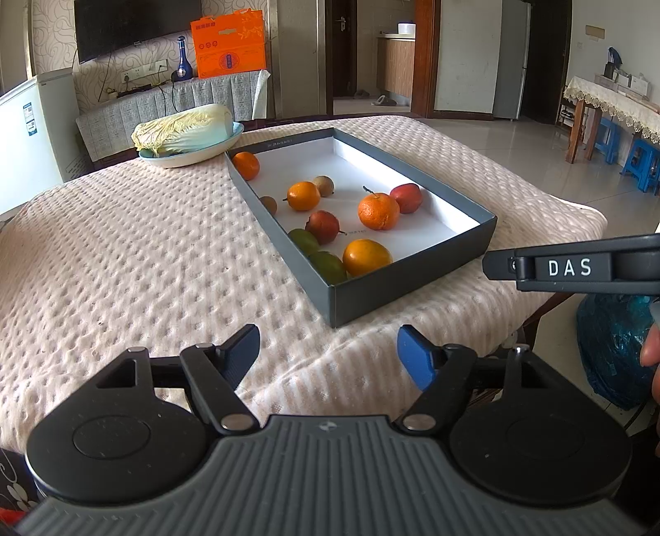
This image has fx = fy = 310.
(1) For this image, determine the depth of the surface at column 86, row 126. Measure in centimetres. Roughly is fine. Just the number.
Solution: 127
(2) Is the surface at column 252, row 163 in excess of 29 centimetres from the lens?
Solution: Yes.
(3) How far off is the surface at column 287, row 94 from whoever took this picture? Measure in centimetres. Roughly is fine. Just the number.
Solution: 197
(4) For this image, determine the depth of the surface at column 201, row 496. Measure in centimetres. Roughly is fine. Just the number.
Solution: 4
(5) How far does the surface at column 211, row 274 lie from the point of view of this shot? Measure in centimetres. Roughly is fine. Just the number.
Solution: 26
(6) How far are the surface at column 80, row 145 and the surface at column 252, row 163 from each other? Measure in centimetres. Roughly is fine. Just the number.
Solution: 191
